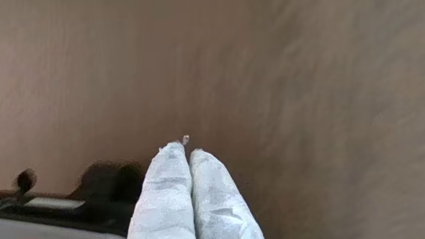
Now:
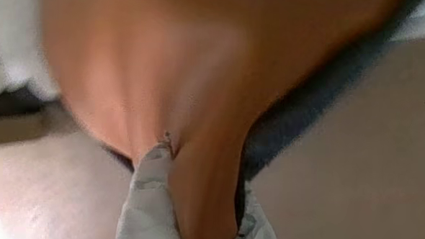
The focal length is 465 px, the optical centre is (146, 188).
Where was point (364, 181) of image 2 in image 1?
out of view
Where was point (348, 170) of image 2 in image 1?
out of view
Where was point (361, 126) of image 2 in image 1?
out of view
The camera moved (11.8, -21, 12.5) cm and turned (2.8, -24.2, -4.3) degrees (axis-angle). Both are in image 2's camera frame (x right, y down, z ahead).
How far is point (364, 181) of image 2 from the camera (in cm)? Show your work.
In image 1: out of view, so can't triangulate
Depth by eye ≈ 41.4 cm
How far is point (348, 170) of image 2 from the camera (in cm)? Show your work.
In image 1: out of view, so can't triangulate
Depth by eye ≈ 42.2 cm
